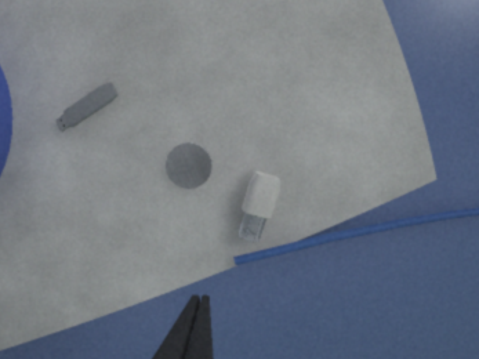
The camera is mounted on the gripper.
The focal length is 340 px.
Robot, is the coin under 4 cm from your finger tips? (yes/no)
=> no
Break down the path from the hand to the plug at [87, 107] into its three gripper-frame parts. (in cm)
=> 7.3 cm left, 6.7 cm up, 7.9 cm forward
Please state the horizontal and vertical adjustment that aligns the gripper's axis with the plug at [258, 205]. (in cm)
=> 1.9 cm right, 1.2 cm up
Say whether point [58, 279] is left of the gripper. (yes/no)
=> yes
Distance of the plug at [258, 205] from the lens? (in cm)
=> 18.1 cm
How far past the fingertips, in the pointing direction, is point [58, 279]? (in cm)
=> 7.9 cm
